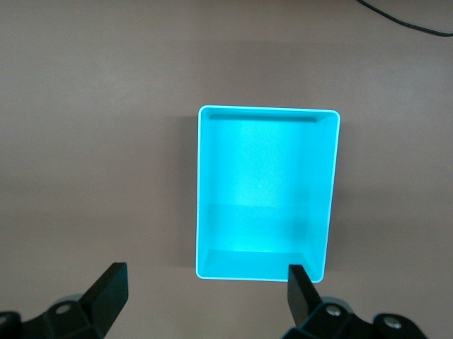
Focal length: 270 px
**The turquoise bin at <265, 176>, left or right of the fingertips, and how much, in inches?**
Right by 3.7 in.

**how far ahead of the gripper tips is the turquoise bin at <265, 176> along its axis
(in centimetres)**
41.0 cm.

